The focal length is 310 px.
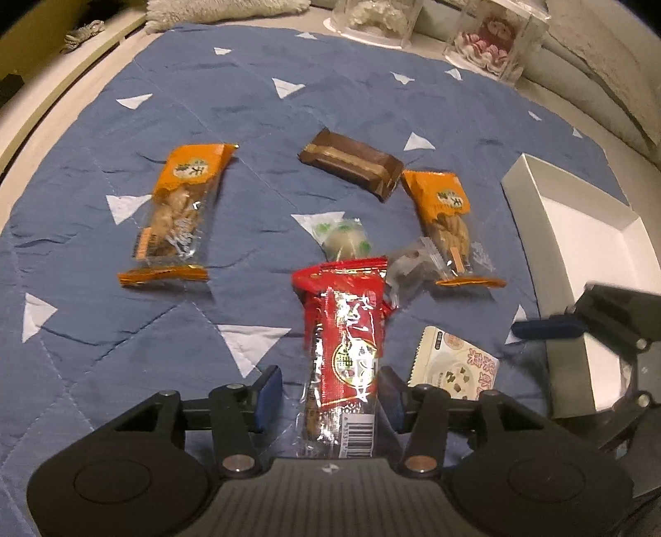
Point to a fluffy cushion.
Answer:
[223,8]

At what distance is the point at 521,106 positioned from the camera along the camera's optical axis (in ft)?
1.376

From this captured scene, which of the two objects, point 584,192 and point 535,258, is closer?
point 535,258

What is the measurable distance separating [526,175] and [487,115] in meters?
0.195

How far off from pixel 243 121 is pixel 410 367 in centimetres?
27.9

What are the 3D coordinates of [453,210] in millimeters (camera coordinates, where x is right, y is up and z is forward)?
(110, 82, 252)

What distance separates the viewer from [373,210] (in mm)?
264

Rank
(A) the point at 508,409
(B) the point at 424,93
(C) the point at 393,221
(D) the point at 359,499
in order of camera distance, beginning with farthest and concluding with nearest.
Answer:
(B) the point at 424,93 → (C) the point at 393,221 → (A) the point at 508,409 → (D) the point at 359,499

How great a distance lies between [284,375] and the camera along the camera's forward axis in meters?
0.187

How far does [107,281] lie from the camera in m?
0.174

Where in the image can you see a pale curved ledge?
(49,95)

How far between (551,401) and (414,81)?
1.537 feet

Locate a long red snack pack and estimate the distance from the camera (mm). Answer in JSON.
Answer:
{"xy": [345, 355], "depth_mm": 152}

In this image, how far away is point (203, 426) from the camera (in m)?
0.093

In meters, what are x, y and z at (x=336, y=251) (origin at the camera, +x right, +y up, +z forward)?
(0.005, 0.037, 0.221)

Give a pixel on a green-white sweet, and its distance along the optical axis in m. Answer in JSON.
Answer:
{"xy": [342, 235], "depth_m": 0.223}

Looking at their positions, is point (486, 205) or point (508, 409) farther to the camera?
point (486, 205)

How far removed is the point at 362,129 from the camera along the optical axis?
30.6 centimetres

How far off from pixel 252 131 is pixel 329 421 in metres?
0.269

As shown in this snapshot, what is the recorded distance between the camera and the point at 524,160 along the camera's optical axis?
26.8 centimetres

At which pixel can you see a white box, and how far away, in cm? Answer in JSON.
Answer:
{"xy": [574, 247], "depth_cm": 30.5}

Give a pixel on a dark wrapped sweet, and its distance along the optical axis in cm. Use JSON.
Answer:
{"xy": [413, 264], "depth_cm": 22.2}

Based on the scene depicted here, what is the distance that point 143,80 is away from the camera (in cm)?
26.2
